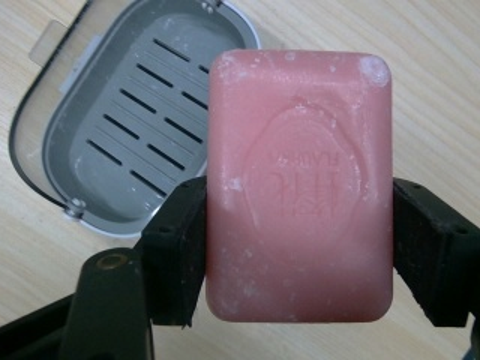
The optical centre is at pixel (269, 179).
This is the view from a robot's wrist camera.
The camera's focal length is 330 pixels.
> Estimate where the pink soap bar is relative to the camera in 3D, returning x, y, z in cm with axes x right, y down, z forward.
[0.8, 1.3, 8.3]
